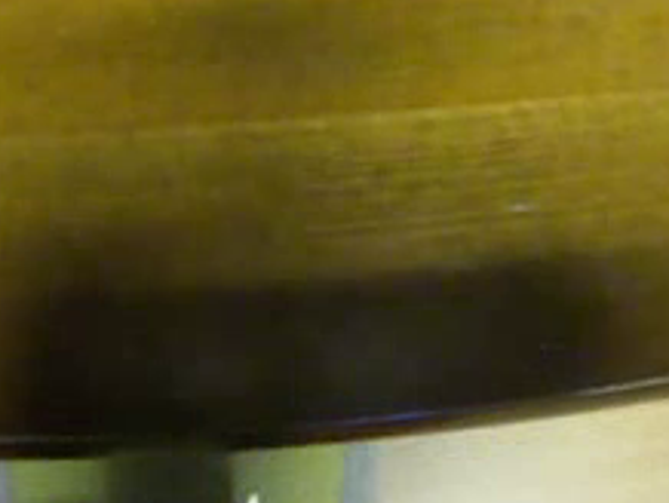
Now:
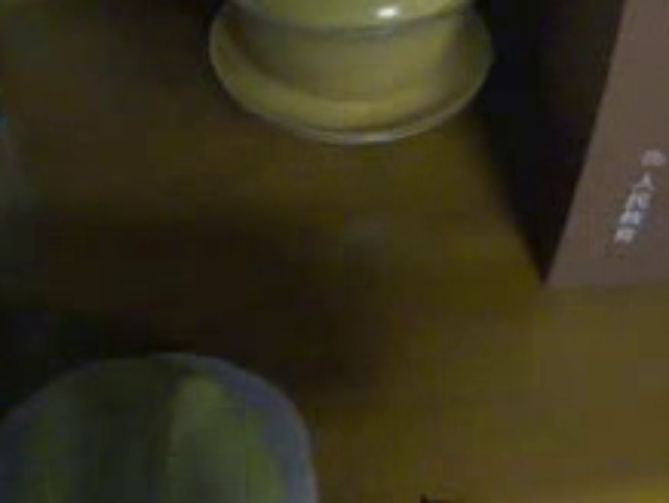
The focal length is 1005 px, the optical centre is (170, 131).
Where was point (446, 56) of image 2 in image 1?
out of view
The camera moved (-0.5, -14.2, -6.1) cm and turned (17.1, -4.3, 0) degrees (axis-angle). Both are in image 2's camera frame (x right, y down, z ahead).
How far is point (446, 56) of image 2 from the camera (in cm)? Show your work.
In image 1: out of view, so can't triangulate
Depth by eye ≈ 28.2 cm
